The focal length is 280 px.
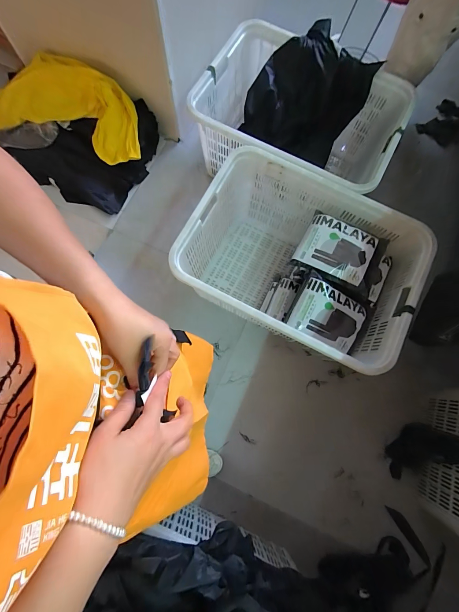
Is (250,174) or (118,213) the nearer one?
(250,174)

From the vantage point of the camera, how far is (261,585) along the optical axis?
0.67m

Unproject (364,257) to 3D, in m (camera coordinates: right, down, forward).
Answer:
(0.491, -0.176, 0.999)

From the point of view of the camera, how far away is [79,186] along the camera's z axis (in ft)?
4.26

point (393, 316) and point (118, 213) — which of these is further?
point (118, 213)

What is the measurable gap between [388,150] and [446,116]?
1027mm

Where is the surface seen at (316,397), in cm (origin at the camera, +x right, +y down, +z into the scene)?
(37.6, 39.7, 119.8)

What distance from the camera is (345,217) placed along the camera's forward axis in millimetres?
1074

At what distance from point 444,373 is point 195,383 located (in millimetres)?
1010

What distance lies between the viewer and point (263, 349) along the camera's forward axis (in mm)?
1224

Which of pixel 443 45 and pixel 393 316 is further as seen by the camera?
pixel 443 45

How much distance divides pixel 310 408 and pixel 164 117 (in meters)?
1.51

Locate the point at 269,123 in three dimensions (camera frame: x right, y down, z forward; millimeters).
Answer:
(180, -816, 1236)

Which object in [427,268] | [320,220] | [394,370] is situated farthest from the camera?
[394,370]

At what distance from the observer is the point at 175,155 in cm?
141.5

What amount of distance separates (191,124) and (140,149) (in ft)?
0.91

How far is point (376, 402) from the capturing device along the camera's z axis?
46.45 inches

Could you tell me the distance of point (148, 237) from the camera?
1335mm

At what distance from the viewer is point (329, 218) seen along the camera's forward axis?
104.5 centimetres

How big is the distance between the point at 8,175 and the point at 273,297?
3.249ft

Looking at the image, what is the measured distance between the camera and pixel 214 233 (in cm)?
120.7

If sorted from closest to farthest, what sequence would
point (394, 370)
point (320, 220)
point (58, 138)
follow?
point (320, 220) < point (394, 370) < point (58, 138)

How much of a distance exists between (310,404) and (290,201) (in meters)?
0.88
